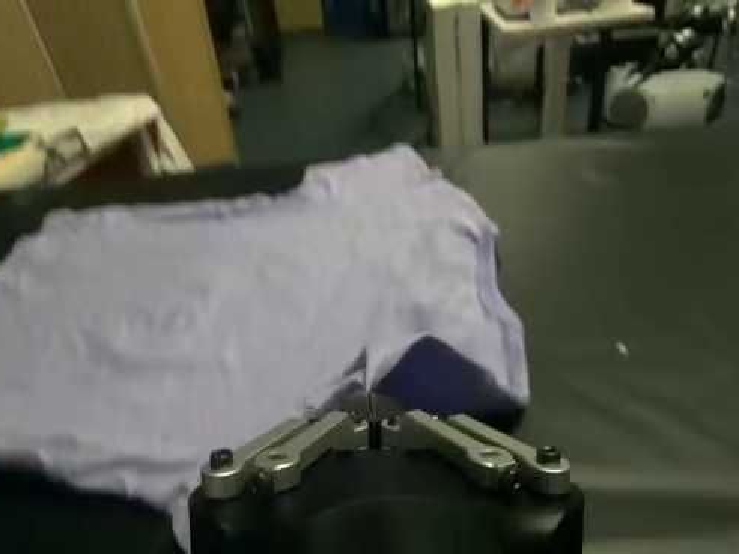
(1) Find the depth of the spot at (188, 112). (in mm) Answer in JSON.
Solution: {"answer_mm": 2340}
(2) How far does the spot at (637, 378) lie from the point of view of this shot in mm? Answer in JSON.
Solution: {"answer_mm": 339}
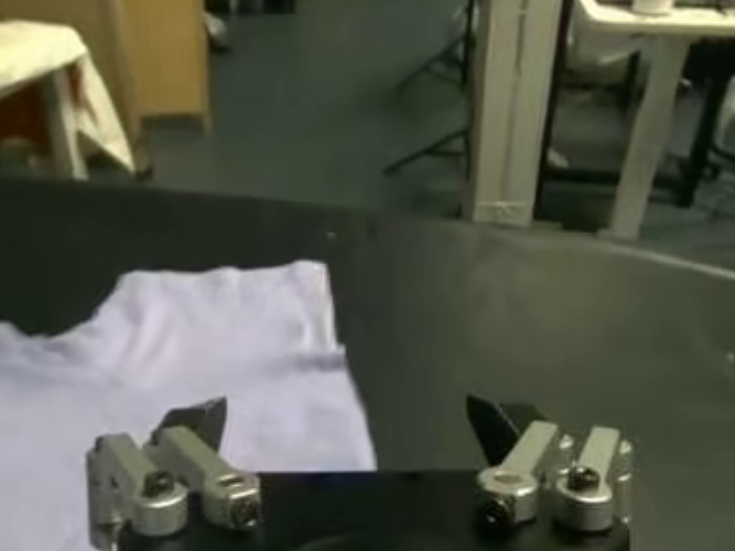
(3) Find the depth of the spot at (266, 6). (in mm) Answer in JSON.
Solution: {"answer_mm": 4830}
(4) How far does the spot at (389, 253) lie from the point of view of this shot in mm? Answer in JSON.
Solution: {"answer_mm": 498}
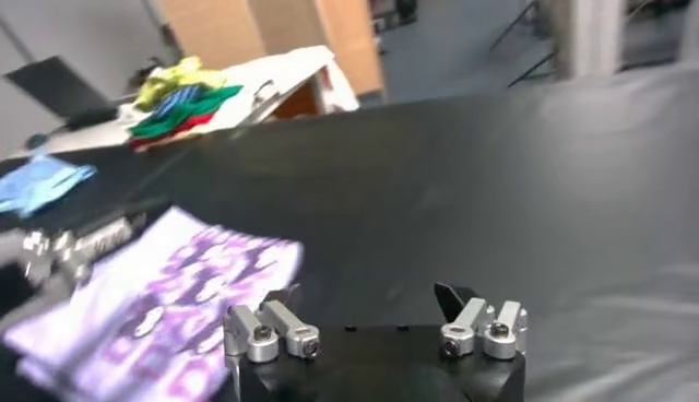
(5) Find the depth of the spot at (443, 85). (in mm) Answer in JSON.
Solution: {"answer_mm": 2667}
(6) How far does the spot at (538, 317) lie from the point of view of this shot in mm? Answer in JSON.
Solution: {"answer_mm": 252}
